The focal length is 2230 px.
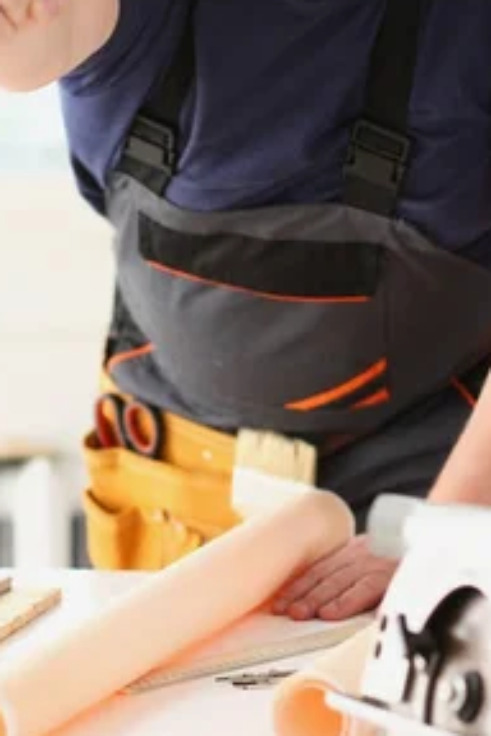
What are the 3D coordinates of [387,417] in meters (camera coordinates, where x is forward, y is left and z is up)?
(2.18, -0.14, -0.05)

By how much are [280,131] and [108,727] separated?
81 cm

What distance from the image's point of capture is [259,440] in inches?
84.7

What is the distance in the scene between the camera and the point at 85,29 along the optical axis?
192 cm

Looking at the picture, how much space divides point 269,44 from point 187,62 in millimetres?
77

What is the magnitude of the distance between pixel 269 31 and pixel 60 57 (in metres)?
0.22

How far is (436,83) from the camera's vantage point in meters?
2.01

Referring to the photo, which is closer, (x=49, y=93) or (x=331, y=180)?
(x=331, y=180)

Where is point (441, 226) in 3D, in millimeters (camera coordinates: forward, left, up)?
(2085, -182, 132)

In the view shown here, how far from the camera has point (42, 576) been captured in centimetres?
188

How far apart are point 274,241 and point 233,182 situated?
67 mm

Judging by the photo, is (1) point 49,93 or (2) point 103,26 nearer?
(2) point 103,26

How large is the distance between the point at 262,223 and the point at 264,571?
51 centimetres

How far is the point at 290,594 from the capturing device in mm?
1709

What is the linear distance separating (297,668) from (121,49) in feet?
2.28

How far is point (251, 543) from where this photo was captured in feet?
5.45

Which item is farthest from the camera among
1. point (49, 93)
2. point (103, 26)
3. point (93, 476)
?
point (49, 93)

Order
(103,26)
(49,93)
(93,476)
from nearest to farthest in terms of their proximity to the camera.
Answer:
(103,26) → (93,476) → (49,93)

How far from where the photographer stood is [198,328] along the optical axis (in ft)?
7.02

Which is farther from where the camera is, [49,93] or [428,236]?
[49,93]

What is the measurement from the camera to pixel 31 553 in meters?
3.29

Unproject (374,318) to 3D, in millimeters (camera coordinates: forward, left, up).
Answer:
(2114, -122, 47)

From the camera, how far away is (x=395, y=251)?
2.09 meters
